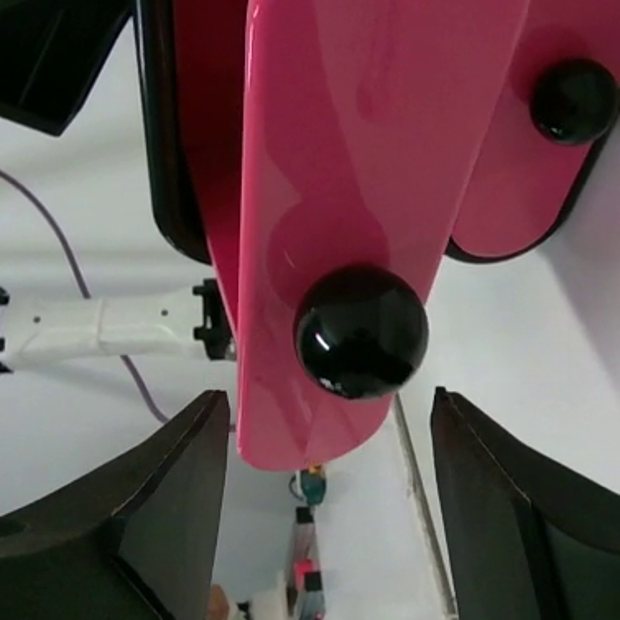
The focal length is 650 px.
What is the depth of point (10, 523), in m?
0.077
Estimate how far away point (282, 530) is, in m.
1.254
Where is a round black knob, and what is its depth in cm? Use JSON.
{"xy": [360, 333], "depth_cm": 12.5}
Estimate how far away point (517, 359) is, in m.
0.351
